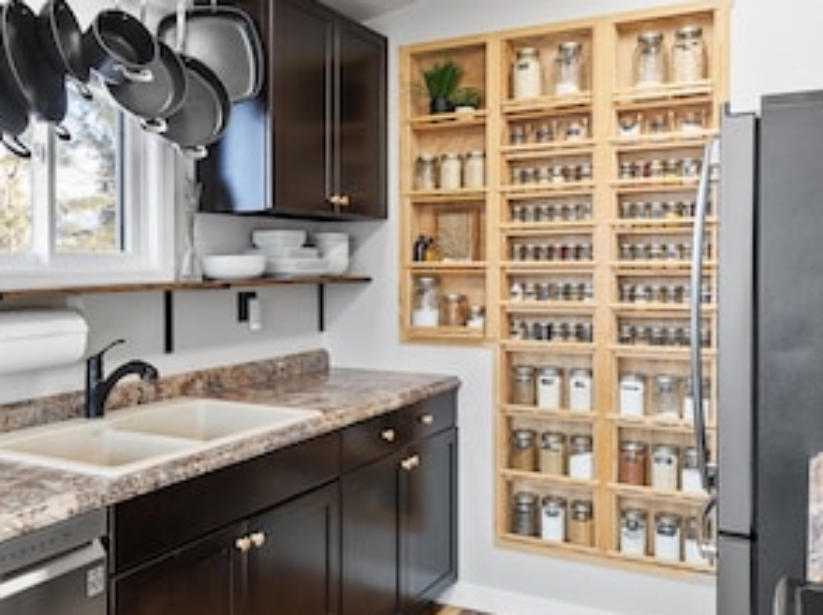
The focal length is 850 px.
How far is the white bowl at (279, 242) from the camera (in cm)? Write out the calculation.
Edge pixels: (251, 242), (307, 242)
True size: about 20.6 cm
Size in the image = 307 - 251 = 56 px
Depth = focal length * true size / size in the image = 850 * 20.6 / 56 = 312.7 cm
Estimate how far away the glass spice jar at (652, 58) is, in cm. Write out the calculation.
Edge pixels: (650, 30), (650, 87)
True size: about 20.4 cm
Size in the image = 87 - 30 = 57 px
Depth = focal length * true size / size in the image = 850 * 20.4 / 57 = 304.2 cm
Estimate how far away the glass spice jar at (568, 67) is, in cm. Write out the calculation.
Edge pixels: (569, 40), (568, 95)
True size: about 20.4 cm
Size in the image = sqrt((569 - 568)^2 + (95 - 40)^2) = 55 px
Depth = focal length * true size / size in the image = 850 * 20.4 / 55 = 315.3 cm
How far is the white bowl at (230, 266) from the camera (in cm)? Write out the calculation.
Edge pixels: (201, 269), (267, 264)
True size: about 21.9 cm
Size in the image = sqrt((267 - 201)^2 + (269 - 264)^2) = 66 px
Depth = focal length * true size / size in the image = 850 * 21.9 / 66 = 282.0 cm
